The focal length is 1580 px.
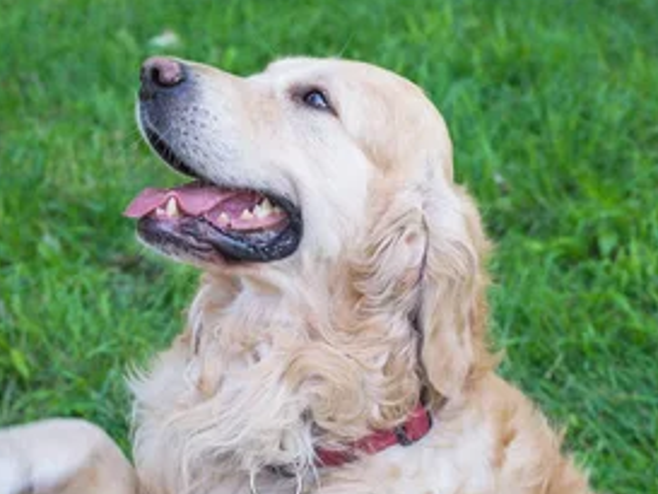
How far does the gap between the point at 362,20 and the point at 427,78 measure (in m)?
0.63

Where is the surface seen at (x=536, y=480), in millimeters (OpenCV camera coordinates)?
(315, 356, 2451)

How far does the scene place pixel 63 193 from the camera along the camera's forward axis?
415 centimetres

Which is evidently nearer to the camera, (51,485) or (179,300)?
(51,485)

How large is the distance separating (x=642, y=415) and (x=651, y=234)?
0.69 metres

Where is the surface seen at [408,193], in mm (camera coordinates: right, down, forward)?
(131, -88, 2623)

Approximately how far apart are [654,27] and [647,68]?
0.51m

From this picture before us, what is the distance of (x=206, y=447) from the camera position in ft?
8.31

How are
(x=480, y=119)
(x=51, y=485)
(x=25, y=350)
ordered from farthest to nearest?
1. (x=480, y=119)
2. (x=25, y=350)
3. (x=51, y=485)

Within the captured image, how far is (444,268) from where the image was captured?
8.33 ft

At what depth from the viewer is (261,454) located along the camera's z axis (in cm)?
249

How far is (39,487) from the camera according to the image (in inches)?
93.2

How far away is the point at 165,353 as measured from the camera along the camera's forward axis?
2.76 metres

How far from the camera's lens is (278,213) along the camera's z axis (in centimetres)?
263

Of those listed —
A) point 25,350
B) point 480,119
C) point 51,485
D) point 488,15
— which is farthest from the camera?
point 488,15

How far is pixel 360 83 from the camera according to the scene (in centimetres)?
272

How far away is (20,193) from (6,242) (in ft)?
0.77

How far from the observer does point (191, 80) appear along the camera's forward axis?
2.62m

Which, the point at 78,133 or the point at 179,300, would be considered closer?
the point at 179,300

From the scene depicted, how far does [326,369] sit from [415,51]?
2.48 metres

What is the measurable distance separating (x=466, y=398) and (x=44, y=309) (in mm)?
1408

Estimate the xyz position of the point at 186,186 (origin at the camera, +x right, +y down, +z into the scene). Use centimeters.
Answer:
(-24, -10, 265)

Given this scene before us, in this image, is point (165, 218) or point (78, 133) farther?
point (78, 133)
